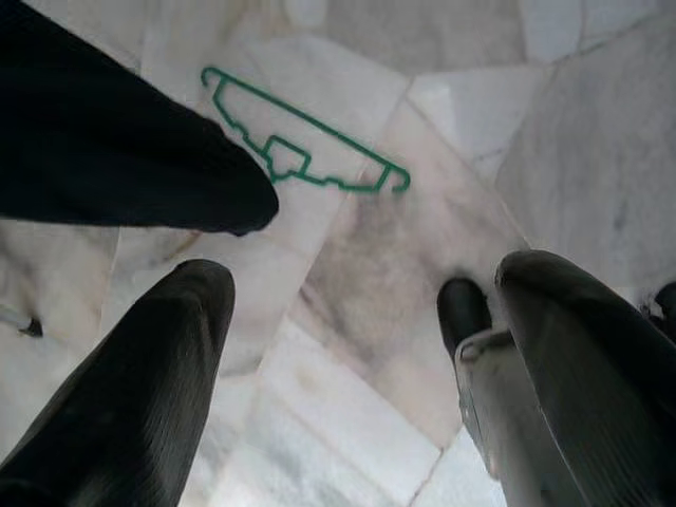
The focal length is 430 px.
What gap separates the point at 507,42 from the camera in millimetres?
586

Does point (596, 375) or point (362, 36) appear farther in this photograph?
point (362, 36)

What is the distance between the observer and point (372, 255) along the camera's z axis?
2.079 feet

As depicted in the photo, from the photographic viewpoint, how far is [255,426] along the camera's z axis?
0.69m

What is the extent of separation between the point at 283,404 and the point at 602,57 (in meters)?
0.68

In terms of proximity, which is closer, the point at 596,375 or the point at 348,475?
the point at 596,375

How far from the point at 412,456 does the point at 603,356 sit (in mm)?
638

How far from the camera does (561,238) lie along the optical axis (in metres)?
0.58

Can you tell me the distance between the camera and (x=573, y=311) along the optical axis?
0.07 meters

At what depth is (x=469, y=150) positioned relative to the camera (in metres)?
0.60

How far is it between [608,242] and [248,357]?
553 millimetres

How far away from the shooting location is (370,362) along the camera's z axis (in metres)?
0.64

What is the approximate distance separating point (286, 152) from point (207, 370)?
60.2 centimetres

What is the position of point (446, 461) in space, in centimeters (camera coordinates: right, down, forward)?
(15.5, 30.1, 62.0)

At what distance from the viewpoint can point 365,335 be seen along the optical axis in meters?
0.64

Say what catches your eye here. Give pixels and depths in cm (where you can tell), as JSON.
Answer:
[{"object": "thin green hanger", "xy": [302, 160]}, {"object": "marble floor", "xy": [423, 244], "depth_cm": 61.9}]

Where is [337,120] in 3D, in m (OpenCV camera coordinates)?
(-0.004, -0.202, 0.636)

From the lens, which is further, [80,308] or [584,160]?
[80,308]
